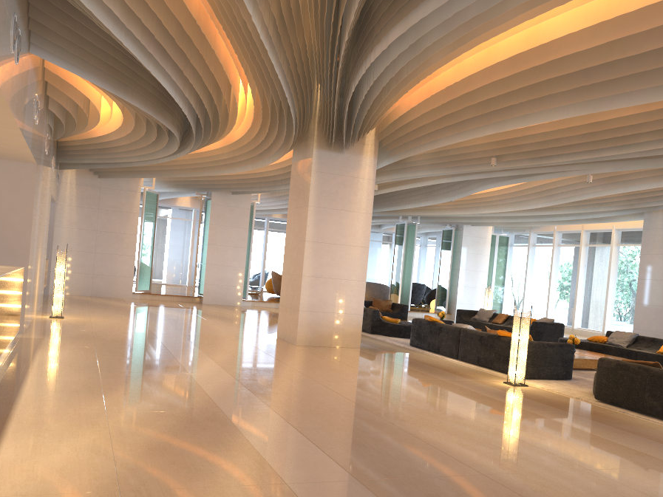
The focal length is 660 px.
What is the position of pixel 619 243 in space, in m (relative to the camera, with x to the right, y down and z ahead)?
(9.03, -0.17, 20.32)

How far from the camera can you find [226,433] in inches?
206

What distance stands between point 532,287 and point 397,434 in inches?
773

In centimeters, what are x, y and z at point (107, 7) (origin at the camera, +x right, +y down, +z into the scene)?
(-212, -228, 644)

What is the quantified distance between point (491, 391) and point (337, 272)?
14.0 feet

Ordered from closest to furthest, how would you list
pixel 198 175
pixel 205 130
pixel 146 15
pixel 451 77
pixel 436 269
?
pixel 146 15 < pixel 451 77 < pixel 205 130 < pixel 198 175 < pixel 436 269

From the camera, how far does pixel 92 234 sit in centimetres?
1976

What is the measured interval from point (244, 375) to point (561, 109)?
511 centimetres

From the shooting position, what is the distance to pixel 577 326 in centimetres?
2149

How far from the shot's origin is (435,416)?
6.56m

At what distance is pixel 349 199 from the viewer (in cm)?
1200

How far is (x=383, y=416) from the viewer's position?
6.36m

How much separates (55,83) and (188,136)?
122 inches

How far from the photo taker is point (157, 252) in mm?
27595

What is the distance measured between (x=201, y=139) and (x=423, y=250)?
20607 millimetres

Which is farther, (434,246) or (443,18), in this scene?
(434,246)

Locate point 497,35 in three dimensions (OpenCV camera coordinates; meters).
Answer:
(1.69, -2.16, 6.73)

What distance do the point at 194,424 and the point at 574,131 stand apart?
23.9 feet

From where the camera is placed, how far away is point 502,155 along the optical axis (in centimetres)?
1158

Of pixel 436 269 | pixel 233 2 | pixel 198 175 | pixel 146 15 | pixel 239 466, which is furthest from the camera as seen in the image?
pixel 436 269

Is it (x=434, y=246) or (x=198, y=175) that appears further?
(x=434, y=246)

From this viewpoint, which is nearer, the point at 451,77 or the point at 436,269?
the point at 451,77

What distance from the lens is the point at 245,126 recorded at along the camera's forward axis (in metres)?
13.2
